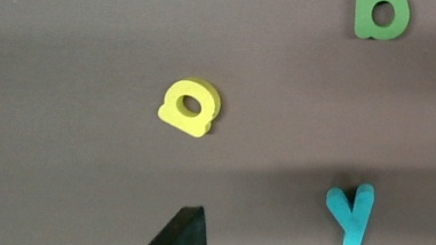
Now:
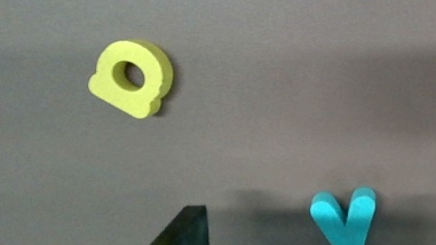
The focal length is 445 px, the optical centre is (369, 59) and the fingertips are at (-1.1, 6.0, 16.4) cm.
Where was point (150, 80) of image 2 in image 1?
[205, 109]
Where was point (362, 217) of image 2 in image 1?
[365, 207]
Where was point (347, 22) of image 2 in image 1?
[353, 66]
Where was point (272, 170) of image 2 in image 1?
[296, 171]
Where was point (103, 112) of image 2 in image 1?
[169, 133]
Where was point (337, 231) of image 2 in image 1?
[345, 216]
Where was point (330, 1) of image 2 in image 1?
[339, 51]
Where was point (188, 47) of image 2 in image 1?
[232, 84]
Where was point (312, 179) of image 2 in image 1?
[326, 178]
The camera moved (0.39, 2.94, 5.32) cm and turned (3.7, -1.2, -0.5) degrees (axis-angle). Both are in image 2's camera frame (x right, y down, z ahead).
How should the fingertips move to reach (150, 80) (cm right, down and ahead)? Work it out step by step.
Match in image 1: (205, 109)
Lens distortion: small
Without the rotation = (205, 109) rotated by (-3.7, 1.2, 0.5) degrees = (213, 136)
Parallax in x = 213 - 150 = 63 px
Pixels from centre = 213 - 369 = -156 px
Depth = (focal length * move right - pixels from centre * move ahead) / parallax = (445 * 0.39 - (-156) * 5.32) / 63 = (173.55 - (-829.92)) / 63 = 1003.47 / 63 = 15.9 cm
Right of the camera = (x - centre x) * depth / focal length = (150 - 369) * 15.9 / 445 = -7.8 cm
Down from the camera = (y - centre y) * depth / focal length = (80 - 59) * 15.9 / 445 = 0.8 cm
Offset = (right, down, depth) - fingertips = (-7.8, 0.8, 15.9) - (-1.1, 6.0, 16.4) = (-6.7, -5.2, -0.5) cm
Between the fingers? no
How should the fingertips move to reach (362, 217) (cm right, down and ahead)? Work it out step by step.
Match in image 1: (365, 207)
Lens distortion: small
Without the rotation = (365, 207) rotated by (-3.7, 1.2, 0.5) degrees = (373, 240)
Parallax in y = 240 - 217 = 23 px
Pixels from centre = 240 - 59 = 181 px
Depth = (focal length * move down - pixels from centre * move ahead) / parallax = (445 * 2.94 - 181 * 5.32) / 23 = (1308.3 - 962.92) / 23 = 345.38 / 23 = 15.0 cm
Right of the camera = (x - centre x) * depth / focal length = (362 - 369) * 15.0 / 445 = -0.2 cm
Down from the camera = (y - centre y) * depth / focal length = (217 - 59) * 15.0 / 445 = 5.3 cm
Offset = (right, down, depth) - fingertips = (-0.2, 5.3, 15.0) - (-1.1, 6.0, 16.4) = (0.9, -0.7, -1.4) cm
Between the fingers? yes
